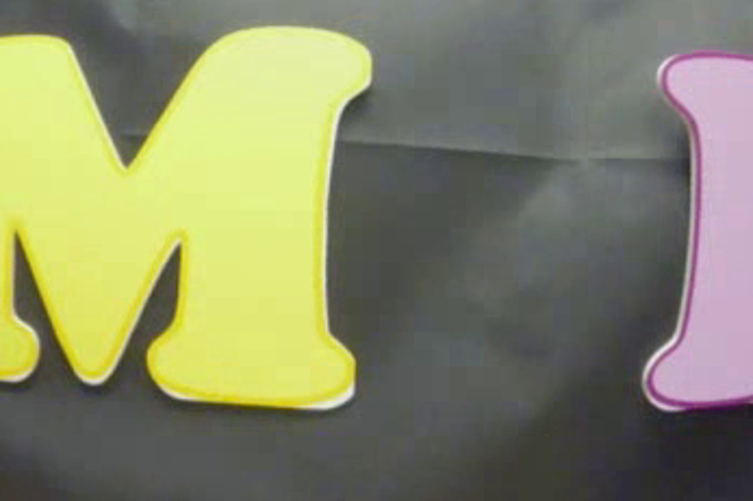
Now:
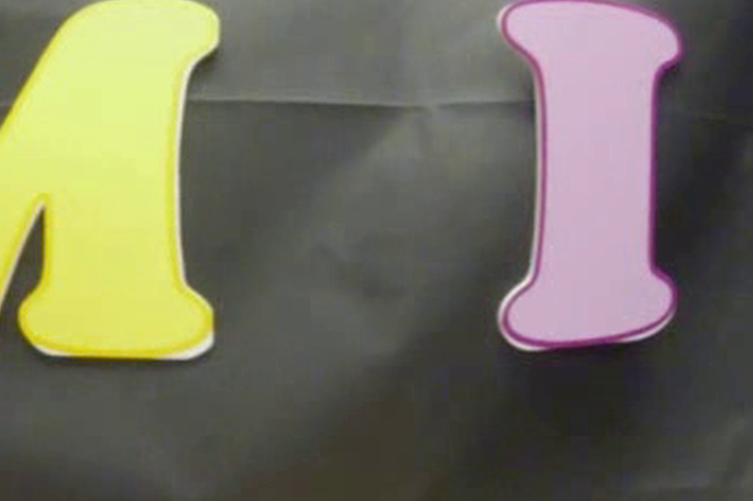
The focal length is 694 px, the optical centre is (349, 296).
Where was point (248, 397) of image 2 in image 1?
[384, 451]
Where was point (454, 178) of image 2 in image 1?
[605, 236]
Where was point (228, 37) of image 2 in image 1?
[379, 77]
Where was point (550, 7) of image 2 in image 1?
[704, 63]
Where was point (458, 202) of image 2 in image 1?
[608, 260]
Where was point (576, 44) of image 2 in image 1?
[729, 102]
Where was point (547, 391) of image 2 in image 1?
[675, 448]
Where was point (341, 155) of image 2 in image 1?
[491, 205]
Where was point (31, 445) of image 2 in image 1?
[149, 487]
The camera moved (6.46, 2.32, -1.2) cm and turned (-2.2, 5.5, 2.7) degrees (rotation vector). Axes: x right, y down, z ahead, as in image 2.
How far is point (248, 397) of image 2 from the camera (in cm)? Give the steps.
In image 1: (384, 451)
Lens distortion: too large to triangulate
Depth by eye ≈ 55.8 cm
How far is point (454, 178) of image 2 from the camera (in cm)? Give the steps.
In image 1: (605, 236)
Lens distortion: too large to triangulate
Depth by eye ≈ 55.1 cm
